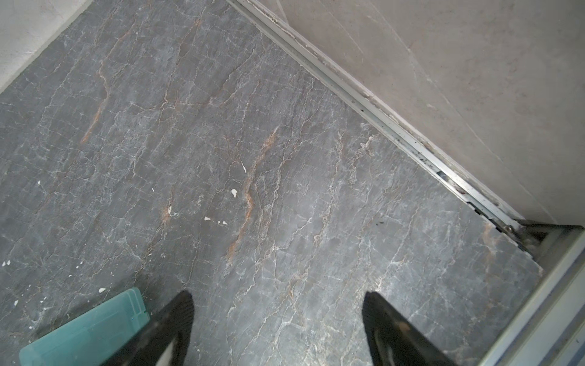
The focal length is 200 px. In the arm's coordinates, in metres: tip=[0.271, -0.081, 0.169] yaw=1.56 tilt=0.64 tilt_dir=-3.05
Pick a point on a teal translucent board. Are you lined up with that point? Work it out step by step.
Teal translucent board: at (88, 339)
Spot straight below the gripper: (293, 251)
Offset right in the picture ≈ -0.250 m
Offset up in the picture ≈ -0.100 m
Picture right, in the arm's axes = (cos(yaw), sin(yaw)) = (cos(1.56), sin(1.56)) = (0.011, 1.000)
Picture up, in the arm's axes = (-sin(yaw), cos(yaw)) = (-1.000, 0.011)
Move = offset right * picture right + offset up * picture up = -0.250 * (0.011, 1.000) + (-0.100) * (-1.000, 0.011) = (0.097, -0.251) m
Goal = tip + move = (0.271, -0.081) + (0.097, -0.251) = (0.368, -0.332) m
Distance to move = sqrt(0.097^2 + (-0.251)^2) = 0.269 m
Lined up (within 0.02 m)? 0.269 >= 0.02, so no
